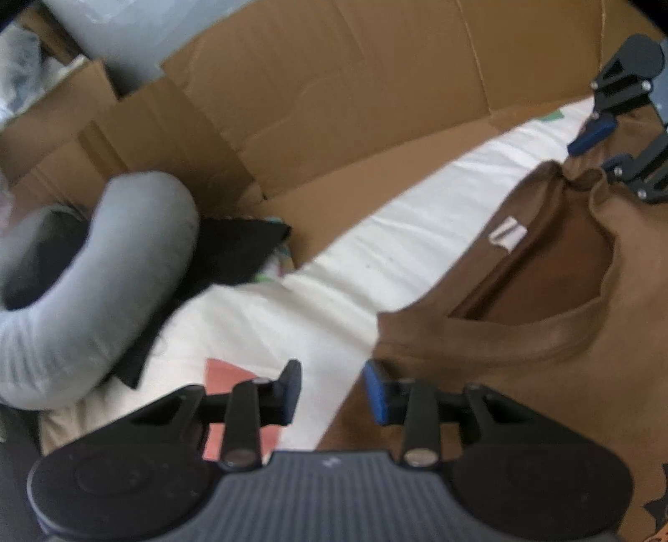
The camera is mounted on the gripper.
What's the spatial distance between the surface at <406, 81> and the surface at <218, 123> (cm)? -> about 21cm
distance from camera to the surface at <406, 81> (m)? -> about 0.26m
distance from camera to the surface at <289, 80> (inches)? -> about 10in
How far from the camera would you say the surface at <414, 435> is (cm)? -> about 7cm
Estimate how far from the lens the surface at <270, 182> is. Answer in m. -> about 0.36m
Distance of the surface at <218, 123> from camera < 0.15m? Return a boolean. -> false
